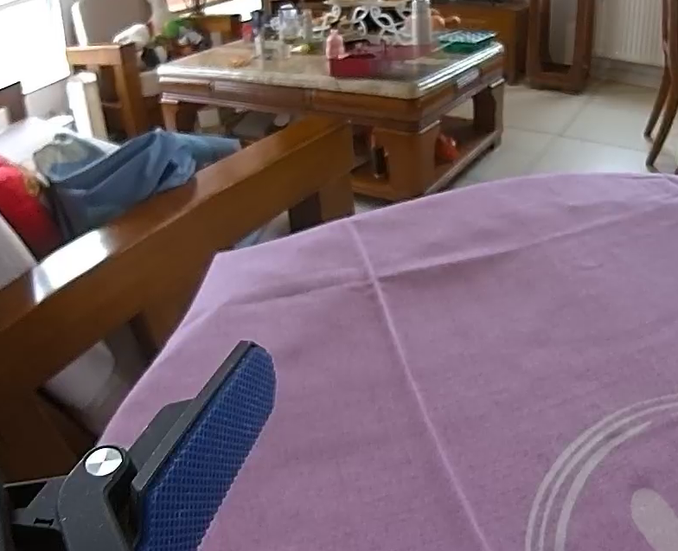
- Can you estimate how far pixel (658,414) is from pixel (124,240)? Report lengths in centimetres. Reply in plain English.
- The Euclidean distance from pixel (124,240) to pixel (658,414) measures 61.3 cm.
- Using depth, how far is pixel (172,54) from pixel (344,74)? Report lengths in centimetres. Reply in plain English.
- The vector from pixel (172,54) to pixel (344,74) has a length of 151.1 cm.
- Roughly how much farther back than pixel (658,414) is pixel (121,262)? Report lengths in centimetres. Reply in plain English.
- Pixel (121,262) sits deeper in the scene than pixel (658,414), by 44.2 cm.
